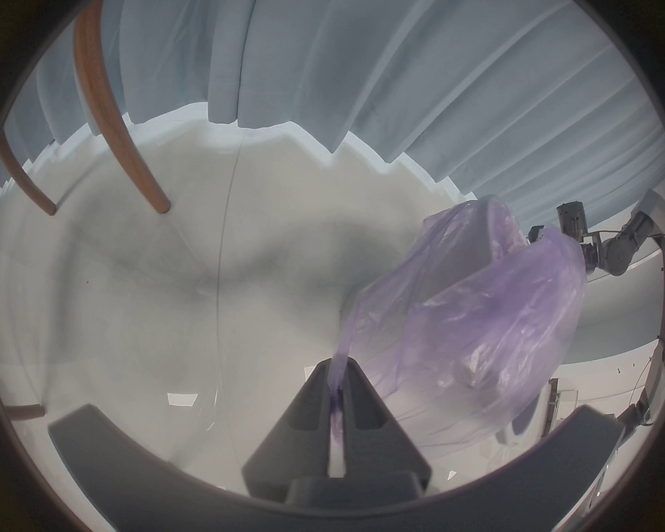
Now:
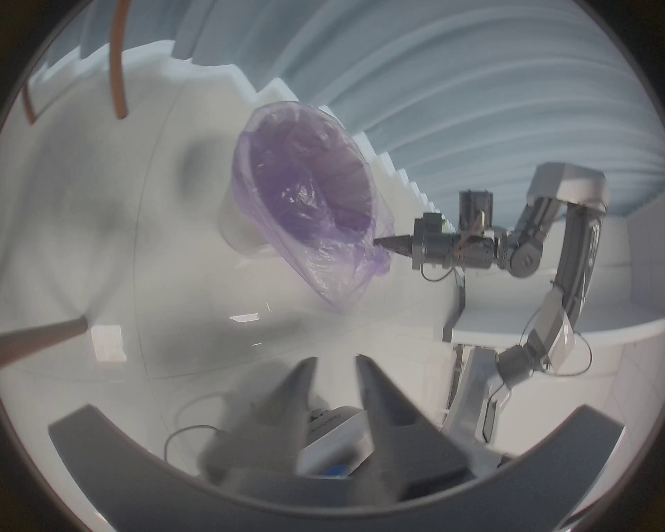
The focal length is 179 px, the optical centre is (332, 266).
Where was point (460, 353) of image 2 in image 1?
[556, 385]
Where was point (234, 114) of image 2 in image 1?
[313, 187]
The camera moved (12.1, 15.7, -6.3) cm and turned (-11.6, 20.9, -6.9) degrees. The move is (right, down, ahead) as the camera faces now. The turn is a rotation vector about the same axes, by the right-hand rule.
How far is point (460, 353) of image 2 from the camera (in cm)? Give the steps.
Same point in image 1: (556, 385)
Lens distortion: too large to triangulate
Estimated depth ≈ 215.8 cm
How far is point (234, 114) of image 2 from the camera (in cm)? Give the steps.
Same point in image 1: (313, 187)
Lens distortion: too large to triangulate
Estimated depth ≈ 33.8 cm
